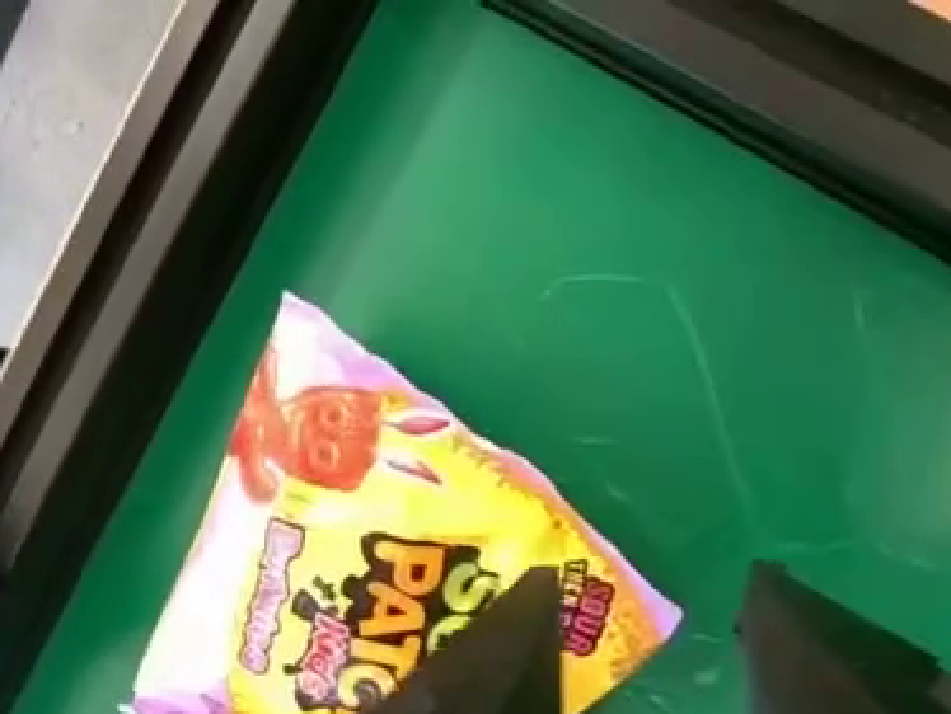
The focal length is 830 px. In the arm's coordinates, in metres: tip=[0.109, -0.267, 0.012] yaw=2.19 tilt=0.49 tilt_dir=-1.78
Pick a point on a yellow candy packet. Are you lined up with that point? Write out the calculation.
Yellow candy packet: at (392, 547)
Spot straight below the gripper: (691, 582)
Error right in the image ~ -0.042 m
Error up in the image ~ 0.005 m
Image right, in the arm's axes = (cos(yaw), sin(yaw)) = (cos(2.19), sin(2.19)) = (-0.580, 0.814)
Image up, in the arm's axes = (-sin(yaw), cos(yaw)) = (-0.814, -0.580)
Move = error right * image right + error up * image up = -0.042 * (-0.580, 0.814) + 0.005 * (-0.814, -0.580) = (0.020, -0.037) m
Target = tip + move = (0.109, -0.267) + (0.020, -0.037) = (0.129, -0.304) m
Distance to move = sqrt(0.020**2 + (-0.037)**2) = 0.042 m
Lined up (within 0.02 m)? 0.042 >= 0.02, so no
